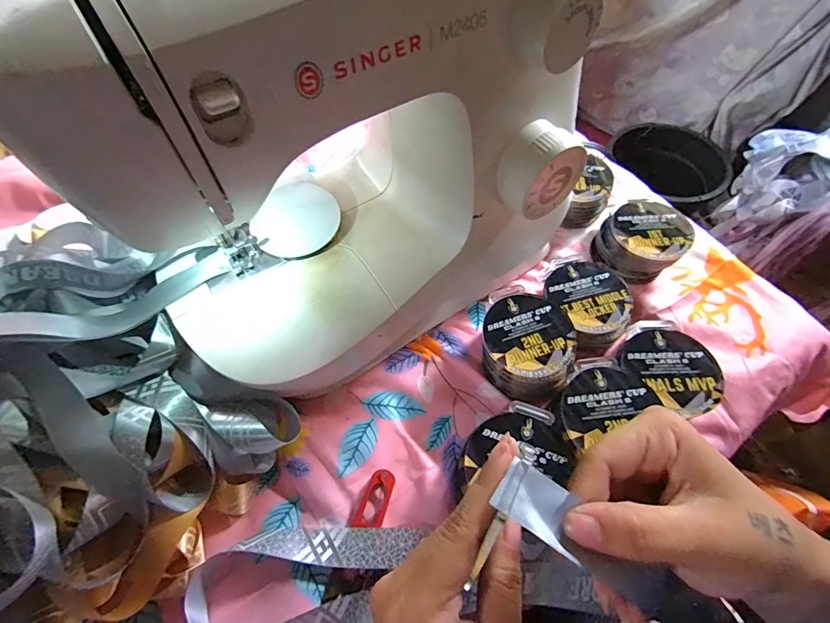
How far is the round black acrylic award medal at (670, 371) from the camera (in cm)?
33.2
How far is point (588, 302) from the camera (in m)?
0.36
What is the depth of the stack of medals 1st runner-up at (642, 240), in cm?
41.4
